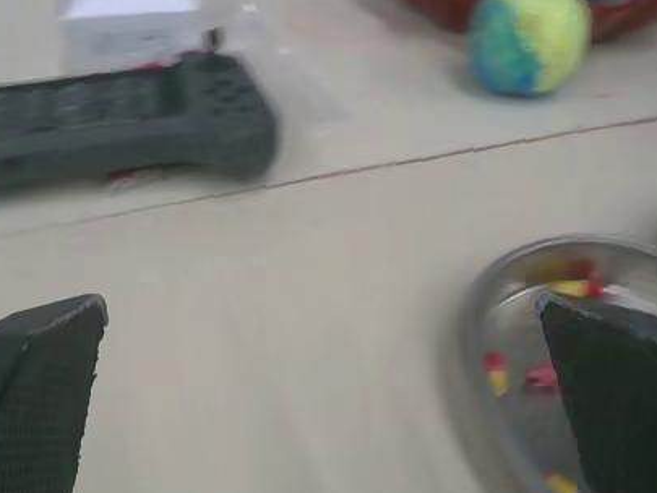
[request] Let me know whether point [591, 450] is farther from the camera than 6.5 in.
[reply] No
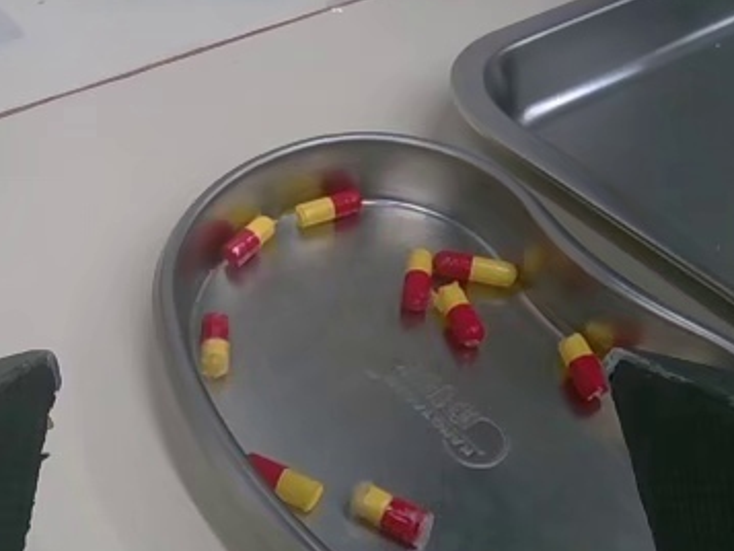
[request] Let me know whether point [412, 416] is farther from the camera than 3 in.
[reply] Yes
